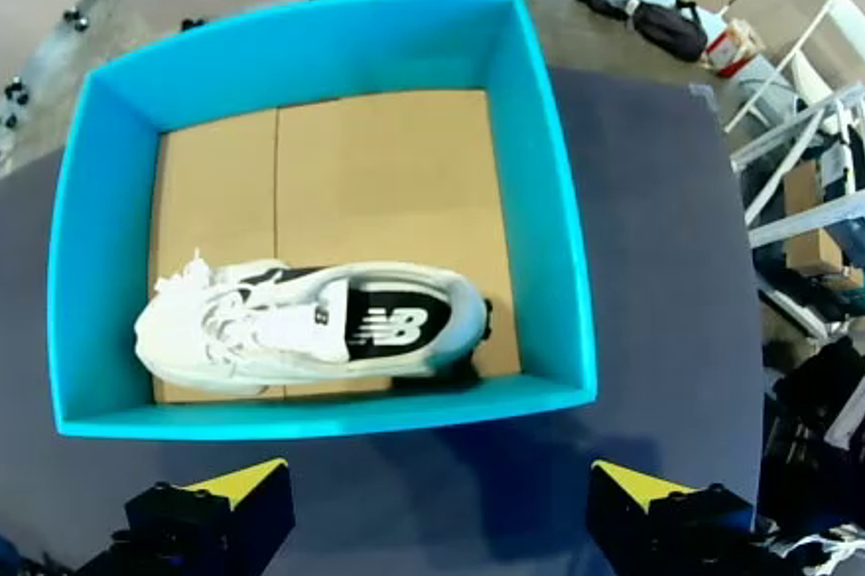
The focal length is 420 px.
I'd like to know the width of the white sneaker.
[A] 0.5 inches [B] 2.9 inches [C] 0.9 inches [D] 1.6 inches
[B]
